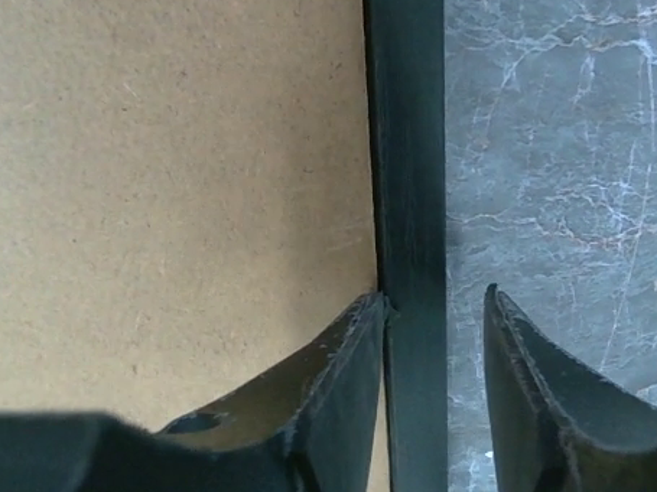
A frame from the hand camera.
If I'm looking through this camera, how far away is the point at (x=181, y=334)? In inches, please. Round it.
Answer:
6 inches.
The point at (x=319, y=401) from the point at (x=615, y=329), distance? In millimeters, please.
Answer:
Around 135 millimeters, point to point.
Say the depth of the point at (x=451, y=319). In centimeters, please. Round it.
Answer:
Looks like 17 centimeters.
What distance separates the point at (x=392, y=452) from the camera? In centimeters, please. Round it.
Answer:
It's 18 centimeters away.
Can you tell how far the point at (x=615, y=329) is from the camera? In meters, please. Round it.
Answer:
0.18 meters or so.
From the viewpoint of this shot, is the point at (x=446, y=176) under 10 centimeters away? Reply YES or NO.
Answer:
NO.
